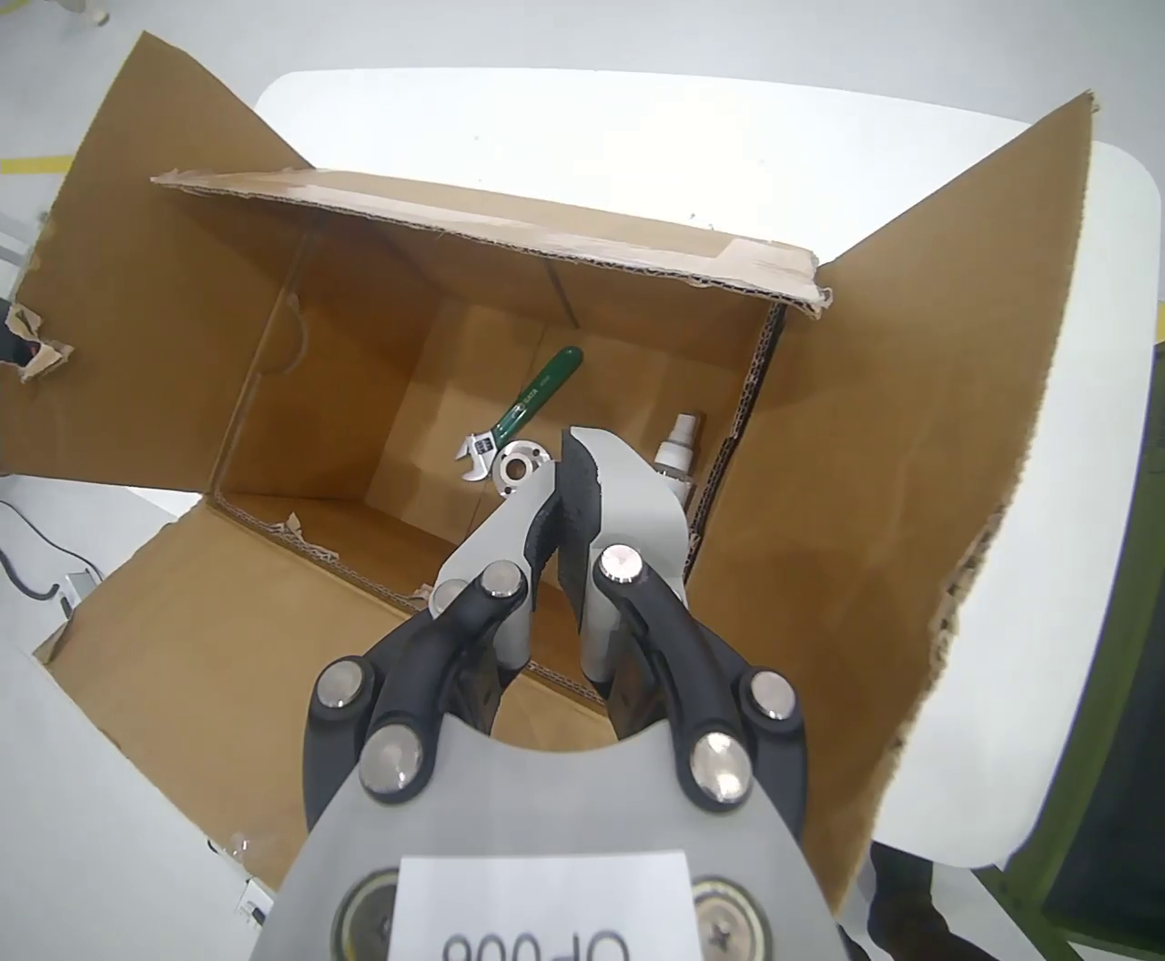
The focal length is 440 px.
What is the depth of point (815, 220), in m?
0.348
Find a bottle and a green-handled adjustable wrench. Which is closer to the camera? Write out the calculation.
Bottle: at (673, 459), depth ~ 32.4 cm
Green-handled adjustable wrench: at (483, 449), depth ~ 39.3 cm
Depths: 32.4 < 39.3
Closer: bottle
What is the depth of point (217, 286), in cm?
24.7
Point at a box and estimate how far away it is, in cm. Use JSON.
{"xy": [273, 335], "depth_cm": 28.8}
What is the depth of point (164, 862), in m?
1.185
